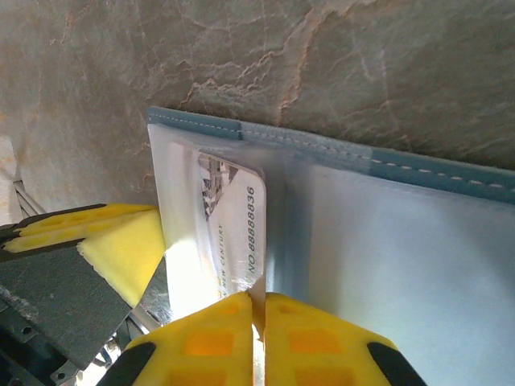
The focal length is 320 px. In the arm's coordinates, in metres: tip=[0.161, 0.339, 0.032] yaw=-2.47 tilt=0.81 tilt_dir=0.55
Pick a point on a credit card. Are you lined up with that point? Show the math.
Credit card: at (233, 234)
Where the gripper would land if lowered straight down: (291, 288)
Gap right in the image: about -0.012 m
Gap up in the image: about 0.020 m
Image right, in the arm's axes = (cos(yaw), sin(yaw)) = (cos(-2.47), sin(-2.47)) = (-0.783, -0.622)
Image up, in the arm's axes = (-sin(yaw), cos(yaw)) = (0.622, -0.783)
Move = gap right * image right + gap up * image up = -0.012 * (-0.783, -0.622) + 0.020 * (0.622, -0.783) = (0.022, -0.008) m
Goal = tip + move = (0.161, 0.339) + (0.022, -0.008) = (0.183, 0.331) m
Length of the move = sqrt(0.022^2 + (-0.008)^2) = 0.023 m
Lined up (within 0.02 m)? 0.023 >= 0.02, so no
